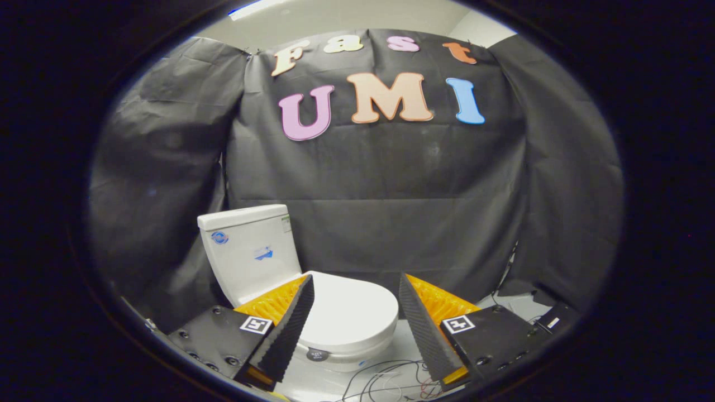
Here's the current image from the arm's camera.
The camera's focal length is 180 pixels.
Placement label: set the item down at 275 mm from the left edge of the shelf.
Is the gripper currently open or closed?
The gripper is open.
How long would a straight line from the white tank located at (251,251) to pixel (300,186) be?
That's roughly 42.9 cm.
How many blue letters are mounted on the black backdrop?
There is one blue letter on the backdrop.
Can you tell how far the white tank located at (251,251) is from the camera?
Somewhere near 47.1 cm.
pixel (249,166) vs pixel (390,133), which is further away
The farther one is pixel (249,166).
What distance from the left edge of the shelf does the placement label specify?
The placement label specifies 275 mm.
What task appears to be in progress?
Approaching a toilet, possibly to operate its lid
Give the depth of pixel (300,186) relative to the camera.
Looks like 80.2 cm.
